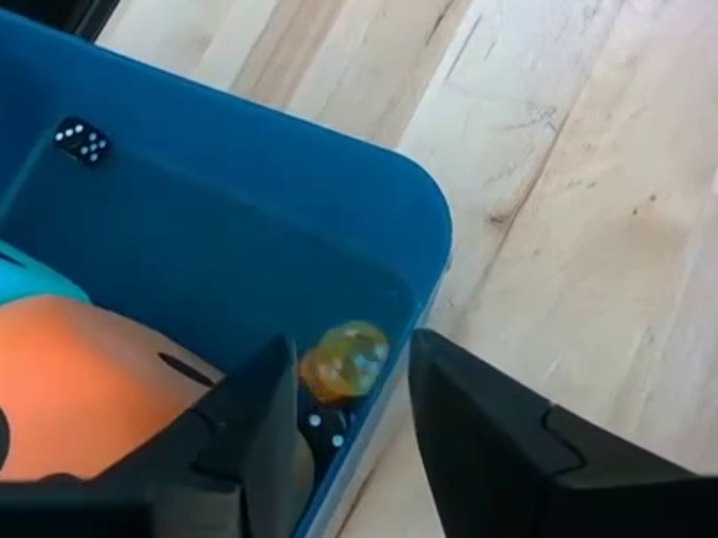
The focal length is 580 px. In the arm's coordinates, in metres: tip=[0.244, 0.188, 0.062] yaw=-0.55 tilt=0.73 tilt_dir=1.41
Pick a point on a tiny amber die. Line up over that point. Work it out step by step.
Tiny amber die: at (344, 362)
Where the gripper would land: (418, 395)
Offset right in the image ≈ -0.019 m
Offset up in the image ≈ 0.008 m
Image right, in the arm's axes = (cos(yaw), sin(yaw)) = (cos(-0.55), sin(-0.55)) = (0.853, -0.523)
Image up, in the arm's axes = (-sin(yaw), cos(yaw)) = (0.523, 0.853)
Move = offset right · image right + offset up · image up = -0.019 · (0.853, -0.523) + 0.008 · (0.523, 0.853) = (-0.012, 0.017) m
Target = tip + move = (0.244, 0.188) + (-0.012, 0.017) = (0.232, 0.205) m
Length of the move = √((-0.012)² + 0.017²) = 0.021 m
Lined up before the move (within 0.02 m)? 0.021 ≥ 0.02, so no
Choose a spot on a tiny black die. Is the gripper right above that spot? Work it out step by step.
Tiny black die: at (81, 141)
Where the gripper would land: (418, 395)
Offset right in the image ≈ -0.117 m
Offset up in the image ≈ 0.093 m
Image right, in the arm's axes = (cos(yaw), sin(yaw)) = (cos(-0.55), sin(-0.55)) = (0.853, -0.523)
Image up, in the arm's axes = (-sin(yaw), cos(yaw)) = (0.523, 0.853)
Move = offset right · image right + offset up · image up = -0.117 · (0.853, -0.523) + 0.093 · (0.523, 0.853) = (-0.051, 0.141) m
Target = tip + move = (0.244, 0.188) + (-0.051, 0.141) = (0.193, 0.329) m
Length of the move = √((-0.051)² + 0.141²) = 0.150 m
Lined up (within 0.02 m)? 0.150 ≥ 0.02, so no
